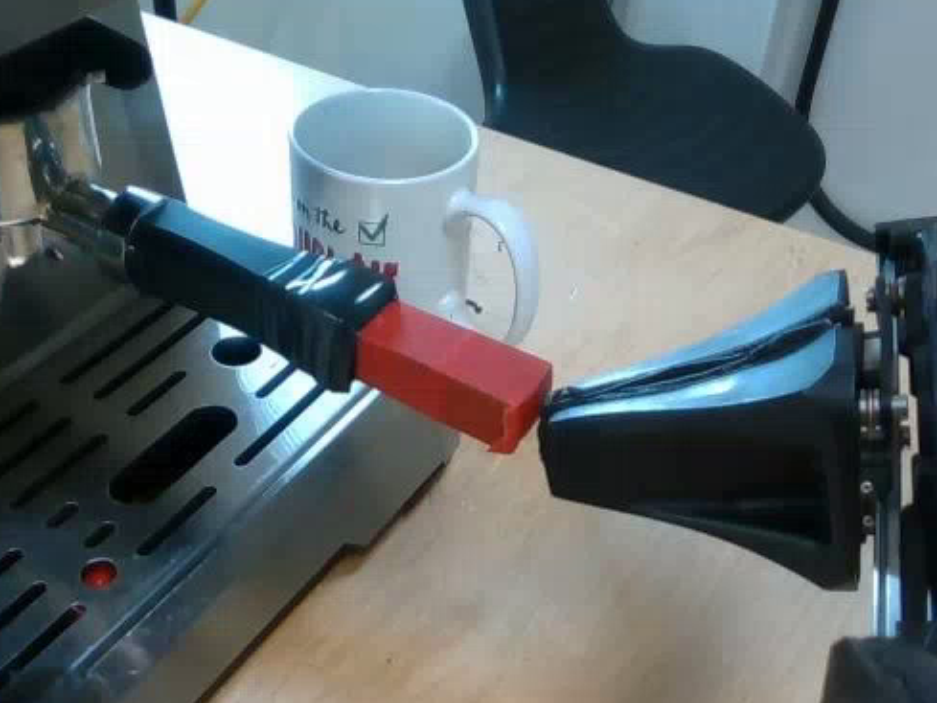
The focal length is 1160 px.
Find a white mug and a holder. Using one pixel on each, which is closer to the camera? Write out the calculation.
White mug: at (389, 194), depth ≈ 46.6 cm
Holder: at (43, 209), depth ≈ 32.0 cm
Comparison: 32.0 < 46.6
Closer: holder
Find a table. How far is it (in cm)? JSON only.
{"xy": [570, 702], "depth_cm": 40.1}
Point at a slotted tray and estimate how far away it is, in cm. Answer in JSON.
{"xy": [91, 567], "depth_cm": 36.2}
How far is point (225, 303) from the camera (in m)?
0.300
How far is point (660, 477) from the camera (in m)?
0.257
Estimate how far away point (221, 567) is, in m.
0.366
